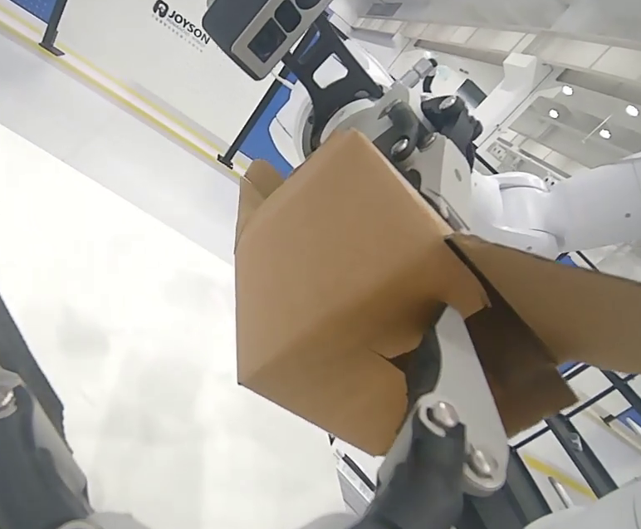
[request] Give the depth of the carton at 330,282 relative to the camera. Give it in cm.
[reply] It's about 12.5 centimetres away.
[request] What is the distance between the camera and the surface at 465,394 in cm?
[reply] That's 10.0 centimetres.
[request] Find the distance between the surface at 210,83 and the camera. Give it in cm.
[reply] 277.5 centimetres, roughly.
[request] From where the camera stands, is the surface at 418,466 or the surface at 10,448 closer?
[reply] That would be the surface at 10,448.
